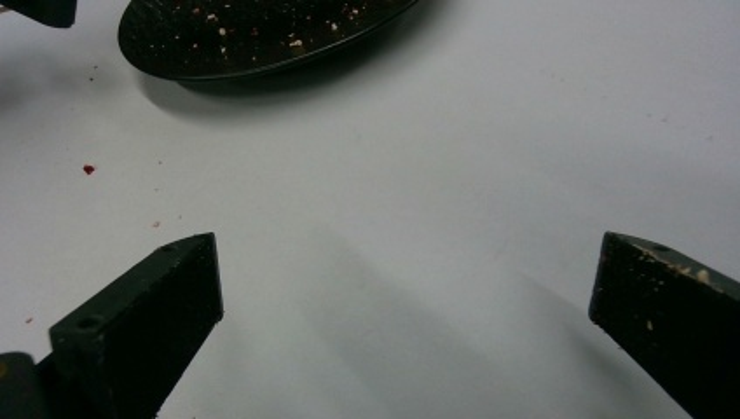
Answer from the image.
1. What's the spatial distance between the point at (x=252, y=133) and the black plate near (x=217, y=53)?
Just about 6.1 cm.
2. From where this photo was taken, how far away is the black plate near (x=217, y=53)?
That's 20.8 cm.
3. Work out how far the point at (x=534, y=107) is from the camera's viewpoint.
15.7 cm.
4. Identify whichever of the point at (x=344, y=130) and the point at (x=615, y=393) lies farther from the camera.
That would be the point at (x=344, y=130).
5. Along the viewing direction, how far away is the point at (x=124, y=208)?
About 17.1 cm from the camera.
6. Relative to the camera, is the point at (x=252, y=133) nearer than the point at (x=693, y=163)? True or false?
False
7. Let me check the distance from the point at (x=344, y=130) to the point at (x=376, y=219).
The distance is about 5.2 cm.
